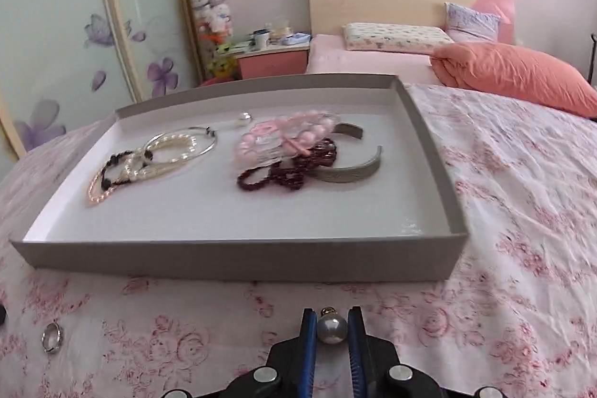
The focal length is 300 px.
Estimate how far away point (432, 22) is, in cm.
150.9
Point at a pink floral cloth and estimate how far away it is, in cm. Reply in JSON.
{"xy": [577, 299], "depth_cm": 12.6}
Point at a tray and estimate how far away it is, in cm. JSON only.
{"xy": [392, 225], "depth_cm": 16.3}
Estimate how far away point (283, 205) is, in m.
0.177
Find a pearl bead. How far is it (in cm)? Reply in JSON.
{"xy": [331, 326], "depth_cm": 11.5}
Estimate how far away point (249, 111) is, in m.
0.259
